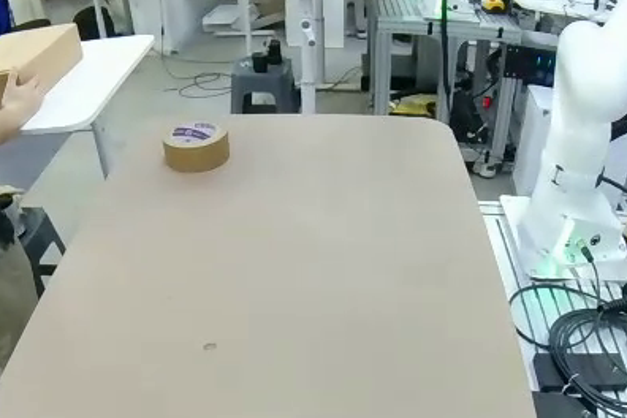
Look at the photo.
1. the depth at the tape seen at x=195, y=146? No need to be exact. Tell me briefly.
The depth of the tape seen at x=195, y=146 is 89 centimetres.
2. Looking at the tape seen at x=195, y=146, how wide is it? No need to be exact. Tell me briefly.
The tape seen at x=195, y=146 is approximately 11 centimetres in width.
